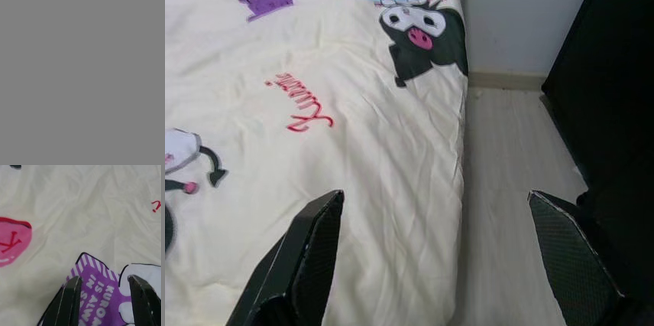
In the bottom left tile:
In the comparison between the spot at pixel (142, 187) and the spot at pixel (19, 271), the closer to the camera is the spot at pixel (19, 271).
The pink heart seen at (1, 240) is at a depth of 7.0 inches.
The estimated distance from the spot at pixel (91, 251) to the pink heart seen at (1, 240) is 3.7 inches.
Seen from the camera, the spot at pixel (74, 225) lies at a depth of 8.2 inches.
